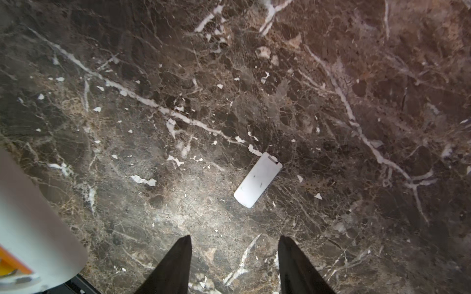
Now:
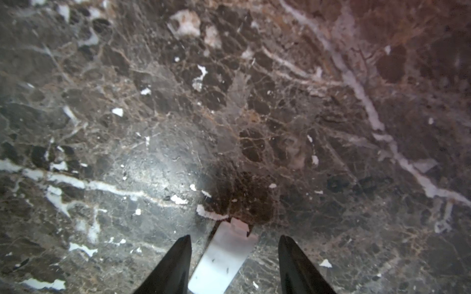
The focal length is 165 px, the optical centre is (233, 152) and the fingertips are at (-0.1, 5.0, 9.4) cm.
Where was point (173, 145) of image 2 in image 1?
[244, 108]
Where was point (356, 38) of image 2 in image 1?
[342, 73]
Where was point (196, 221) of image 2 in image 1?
[247, 154]
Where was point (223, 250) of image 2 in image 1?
[261, 169]
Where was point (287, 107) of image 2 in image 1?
[306, 99]
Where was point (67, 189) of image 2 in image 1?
[179, 122]
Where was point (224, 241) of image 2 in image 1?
[263, 164]
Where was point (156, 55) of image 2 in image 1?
[246, 63]
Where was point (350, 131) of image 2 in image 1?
[337, 117]
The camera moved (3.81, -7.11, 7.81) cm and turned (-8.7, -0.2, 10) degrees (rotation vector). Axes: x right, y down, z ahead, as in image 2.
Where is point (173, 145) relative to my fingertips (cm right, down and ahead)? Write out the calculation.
In image 1: (244, 108)
Lens distortion: small, but non-square pixels can throw off triangulation
Depth by eye ~ 9.9 cm
Right of the camera = (x - centre x) * depth / focal length = (173 - 233) * 9.9 / 165 = -3.6 cm
Down from the camera = (y - centre y) * depth / focal length = (145 - 152) * 9.9 / 165 = -0.4 cm
Offset = (right, down, depth) - fingertips = (-3.6, -0.4, 9.9) - (-0.1, 5.0, 9.4) = (-3.5, -5.4, 0.5) cm
Between the fingers? no
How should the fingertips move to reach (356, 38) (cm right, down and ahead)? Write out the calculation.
In image 1: (342, 73)
Lens distortion: small
Corrected for the turn = (342, 73) rotated by (8.7, 0.2, -10) degrees = (335, 19)
Shift in x = 335 - 356 = -21 px
Pixels from centre = 335 - 233 = 102 px
Depth = (focal length * move right - pixels from centre * move ahead) / shift = (165 * 3.81 - 102 * 7.81) / (-21) = (628.65 - 796.62) / (-21) = -167.97 / (-21) = 8.0 cm
Right of the camera ~ 5.9 cm
Down from the camera ~ -5.2 cm
Offset = (right, down, depth) - fingertips = (5.9, -5.2, 8.0) - (-0.1, 5.0, 9.4) = (6.0, -10.2, -1.4) cm
Between the fingers? no
